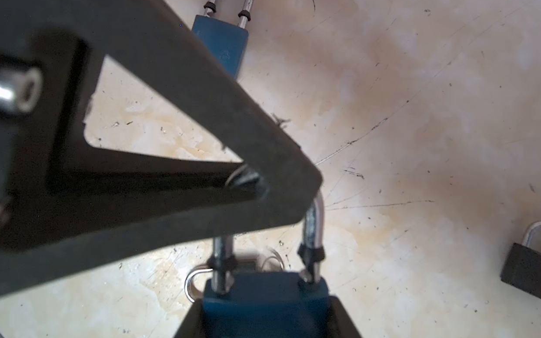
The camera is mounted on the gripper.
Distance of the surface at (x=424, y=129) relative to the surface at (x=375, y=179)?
Around 5.2 centimeters, point to point.
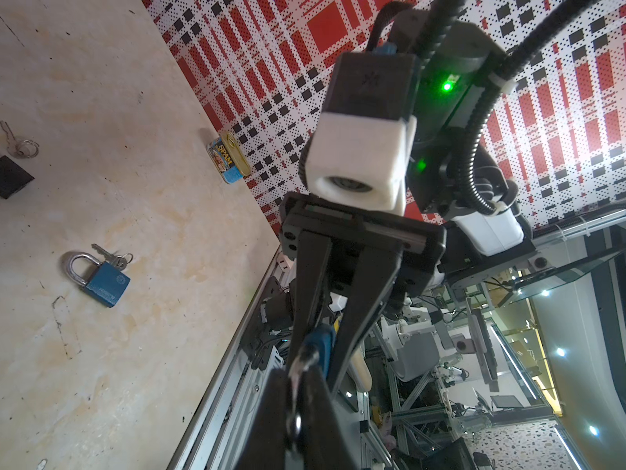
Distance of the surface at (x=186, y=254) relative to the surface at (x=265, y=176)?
Around 38.9 centimeters, point to point.
